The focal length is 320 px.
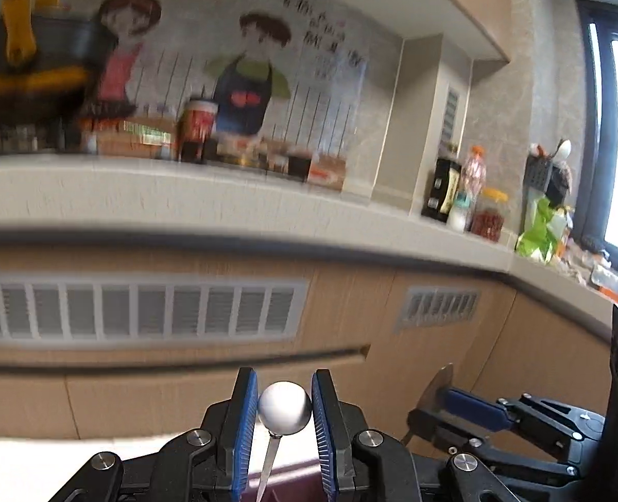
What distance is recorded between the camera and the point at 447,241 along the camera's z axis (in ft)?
1.517

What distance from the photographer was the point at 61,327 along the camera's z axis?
0.235m

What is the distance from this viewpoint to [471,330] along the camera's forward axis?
2.248 feet

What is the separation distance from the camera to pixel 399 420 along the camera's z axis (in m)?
0.653

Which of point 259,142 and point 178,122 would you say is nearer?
point 178,122

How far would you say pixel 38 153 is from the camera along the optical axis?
0.336 m

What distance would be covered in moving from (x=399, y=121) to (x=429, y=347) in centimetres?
78.2

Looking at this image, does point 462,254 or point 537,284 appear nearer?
point 462,254

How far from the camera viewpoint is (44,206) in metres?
0.186

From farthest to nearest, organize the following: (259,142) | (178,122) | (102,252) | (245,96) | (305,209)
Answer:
(259,142) > (245,96) > (178,122) > (305,209) > (102,252)

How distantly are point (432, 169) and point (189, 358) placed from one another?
935 mm

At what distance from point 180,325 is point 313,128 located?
0.790m

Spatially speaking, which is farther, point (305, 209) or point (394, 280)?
point (394, 280)

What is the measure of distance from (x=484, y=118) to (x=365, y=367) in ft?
3.140

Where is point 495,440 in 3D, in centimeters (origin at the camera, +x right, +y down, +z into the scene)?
(50.3, 46.7, 61.0)

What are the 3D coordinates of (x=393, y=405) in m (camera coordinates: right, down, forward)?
(0.189, 0.324, 0.604)

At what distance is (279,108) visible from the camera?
85.9 cm

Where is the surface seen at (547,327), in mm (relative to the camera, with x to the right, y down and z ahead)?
(555, 151, 561)

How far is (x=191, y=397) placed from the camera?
34.1 cm

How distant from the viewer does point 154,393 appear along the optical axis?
313 millimetres

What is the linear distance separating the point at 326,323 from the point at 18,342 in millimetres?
378

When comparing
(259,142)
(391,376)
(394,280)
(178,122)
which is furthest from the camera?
(259,142)

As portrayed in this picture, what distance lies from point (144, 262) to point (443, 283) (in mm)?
488
